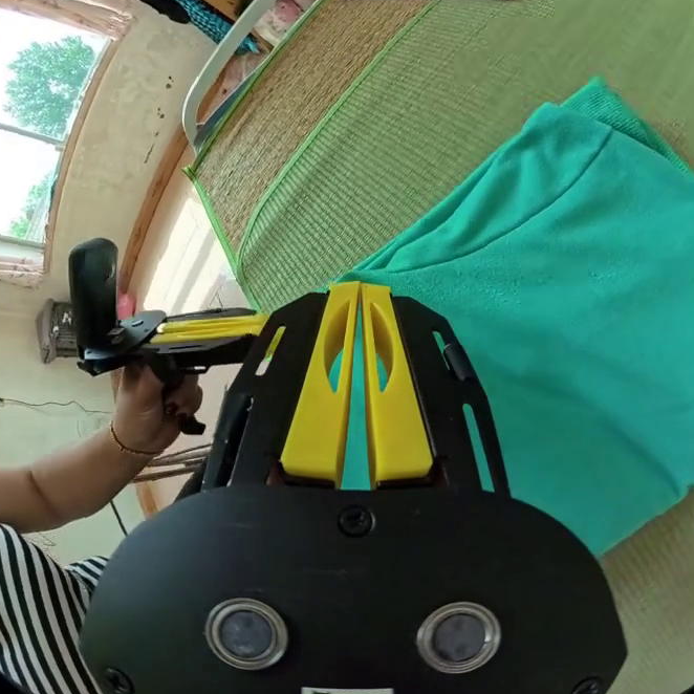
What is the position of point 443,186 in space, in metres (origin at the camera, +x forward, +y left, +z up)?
(0.196, -0.076, 0.123)

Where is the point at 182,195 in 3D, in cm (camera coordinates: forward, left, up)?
(180.1, 125.6, 108.2)

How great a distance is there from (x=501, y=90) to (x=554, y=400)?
240 mm

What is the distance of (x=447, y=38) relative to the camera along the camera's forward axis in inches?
6.76

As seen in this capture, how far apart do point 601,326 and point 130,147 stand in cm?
278.2

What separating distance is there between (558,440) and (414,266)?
145 millimetres

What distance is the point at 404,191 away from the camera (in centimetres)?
21.6

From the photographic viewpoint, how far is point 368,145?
234 mm

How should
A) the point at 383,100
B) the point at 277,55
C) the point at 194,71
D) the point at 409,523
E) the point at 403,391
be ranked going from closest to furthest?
the point at 409,523 < the point at 403,391 < the point at 383,100 < the point at 277,55 < the point at 194,71

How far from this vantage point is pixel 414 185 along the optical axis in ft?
0.691

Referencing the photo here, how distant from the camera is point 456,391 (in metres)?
0.078

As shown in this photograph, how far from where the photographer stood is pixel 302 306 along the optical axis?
10.4 cm

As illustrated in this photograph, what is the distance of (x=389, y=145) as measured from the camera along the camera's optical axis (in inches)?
8.71

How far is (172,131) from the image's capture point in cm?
163.5

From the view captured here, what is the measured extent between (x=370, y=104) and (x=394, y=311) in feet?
0.859

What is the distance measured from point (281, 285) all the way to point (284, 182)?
0.402 feet

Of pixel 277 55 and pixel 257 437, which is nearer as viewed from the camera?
pixel 257 437

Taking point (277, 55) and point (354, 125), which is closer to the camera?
point (354, 125)

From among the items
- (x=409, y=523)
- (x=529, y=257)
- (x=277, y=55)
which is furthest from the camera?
(x=277, y=55)

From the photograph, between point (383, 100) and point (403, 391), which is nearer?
point (403, 391)

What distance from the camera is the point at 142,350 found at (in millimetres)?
178

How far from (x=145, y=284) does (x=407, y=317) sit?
2.835m

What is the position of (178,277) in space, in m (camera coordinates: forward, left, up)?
(1.798, 1.172, 0.442)
